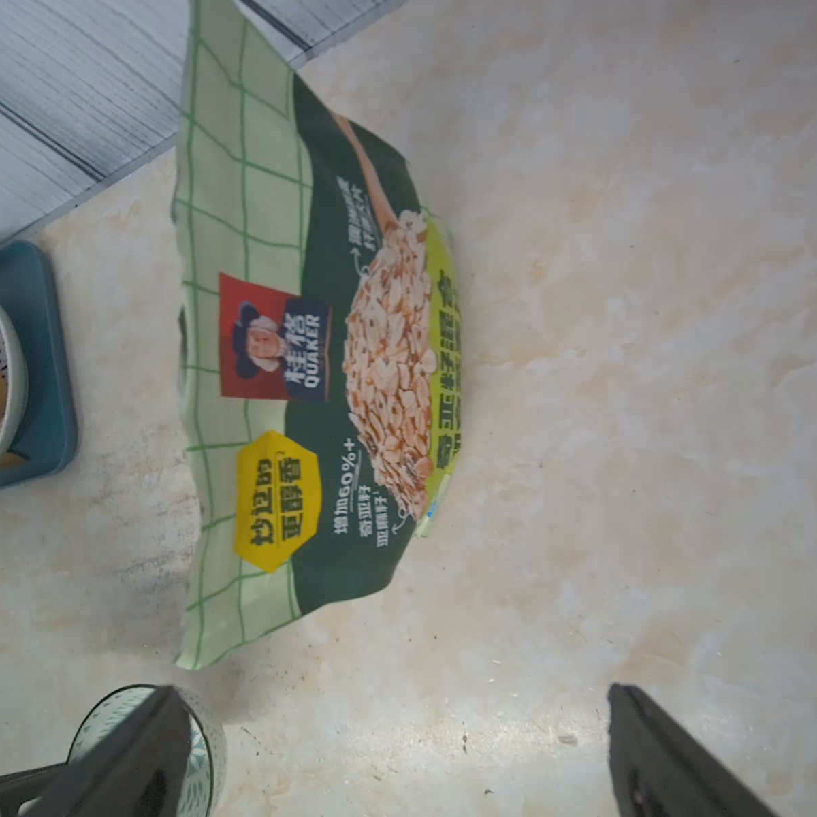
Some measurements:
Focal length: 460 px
The approach-axis offset between the TCP and the oat pouch at (318, 316) is 12.5 cm.
To line up with the oat pouch at (318, 316), the gripper must shift left.
In this camera frame, the fingers aim at the oat pouch at (318, 316) once they move up.
